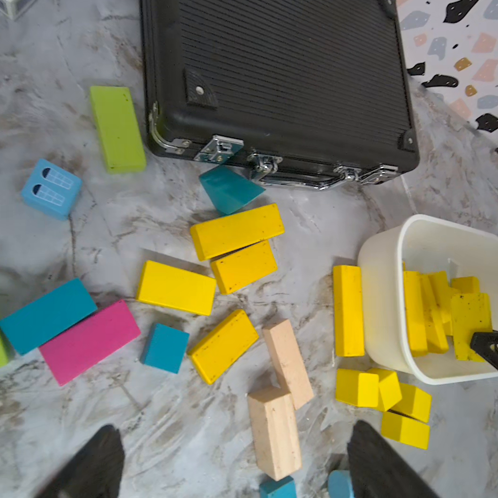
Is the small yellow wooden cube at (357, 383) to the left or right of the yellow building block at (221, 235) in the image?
right
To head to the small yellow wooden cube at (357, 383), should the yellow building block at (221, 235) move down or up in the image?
down
